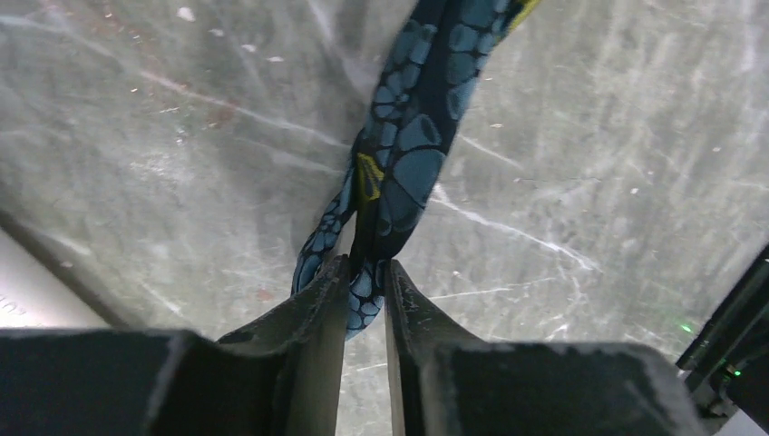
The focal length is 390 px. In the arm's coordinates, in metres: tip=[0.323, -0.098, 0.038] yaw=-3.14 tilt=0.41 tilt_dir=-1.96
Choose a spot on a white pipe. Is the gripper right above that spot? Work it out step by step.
White pipe: pixel (38, 302)
Where the gripper would land: (367, 266)
Offset right in the picture ≈ -0.118 m
Offset up in the picture ≈ -0.006 m
Picture right, in the arm's axes = (cos(yaw), sin(yaw)) = (cos(-3.14), sin(-3.14)) = (-1.000, -0.002)
Picture up, in the arm's axes = (-sin(yaw), cos(yaw)) = (0.002, -1.000)
Move = offset right × picture right + offset up × picture up = -0.118 × (-1.000, -0.002) + (-0.006) × (0.002, -1.000) = (0.118, 0.006) m
New position = tip + move = (0.323, -0.098) + (0.118, 0.006) = (0.441, -0.092) m
Length of the move = √(0.118² + 0.006²) = 0.118 m
Lined up (within 0.02 m)? 0.118 ≥ 0.02, so no
